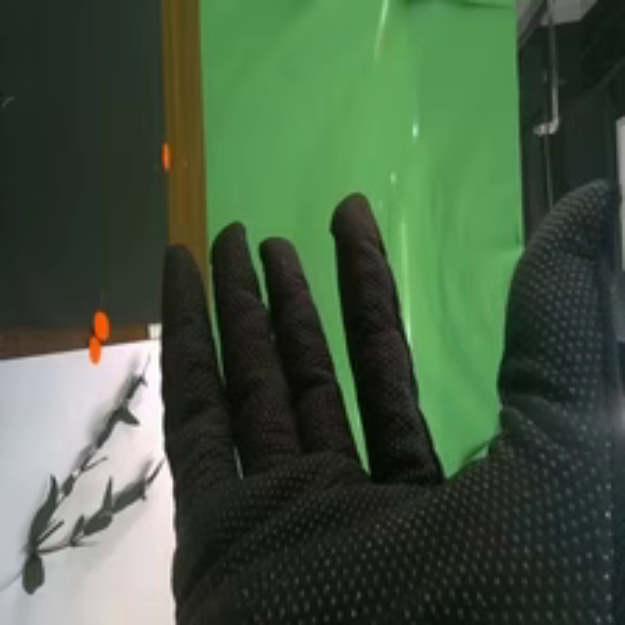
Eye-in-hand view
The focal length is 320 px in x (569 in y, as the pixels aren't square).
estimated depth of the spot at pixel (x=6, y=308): 0.186 m
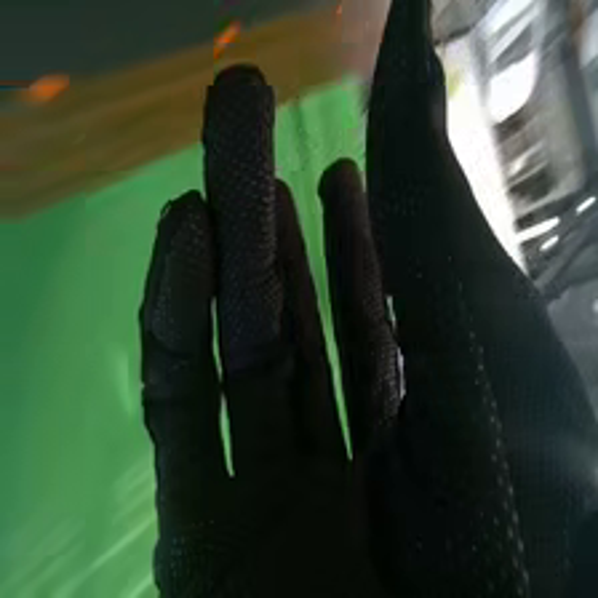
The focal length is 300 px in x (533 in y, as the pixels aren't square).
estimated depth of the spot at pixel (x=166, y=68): 0.277 m
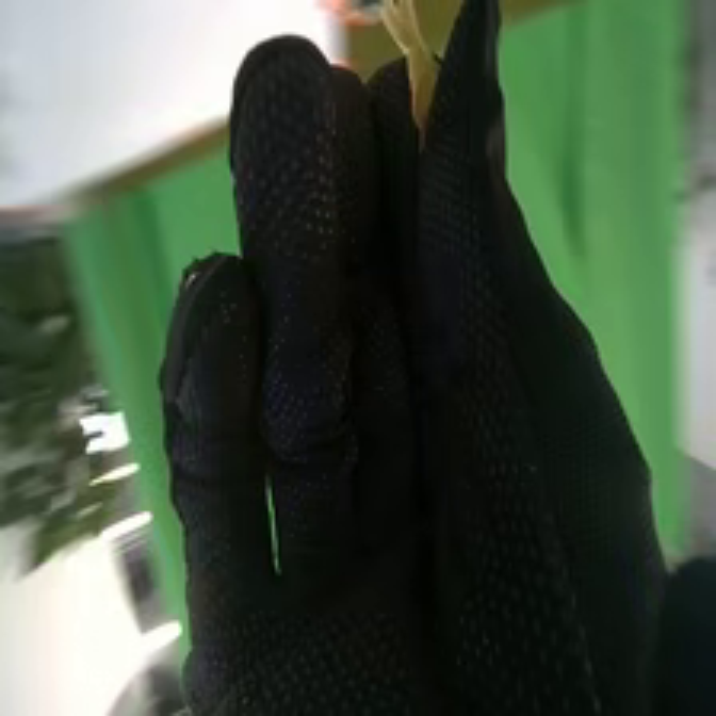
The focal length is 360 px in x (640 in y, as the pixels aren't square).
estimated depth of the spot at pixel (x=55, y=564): 2.456 m
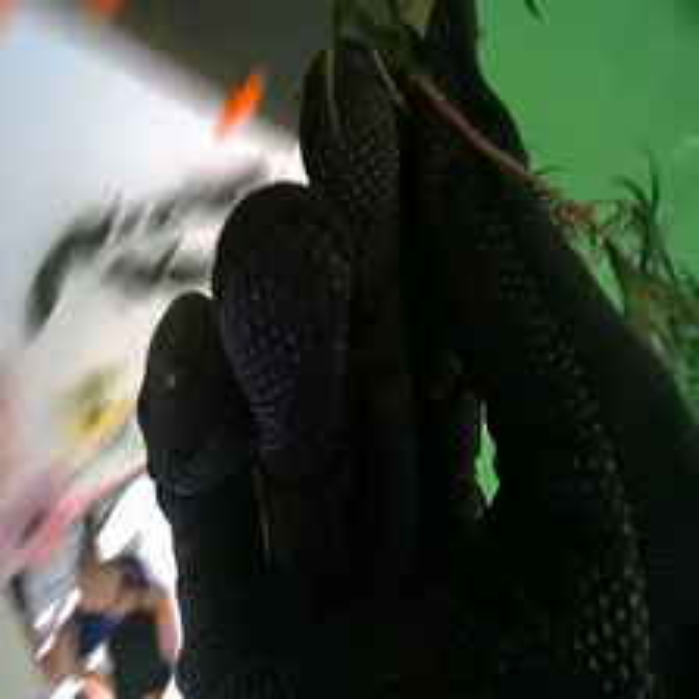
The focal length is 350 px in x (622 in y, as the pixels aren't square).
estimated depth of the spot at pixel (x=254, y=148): 0.231 m
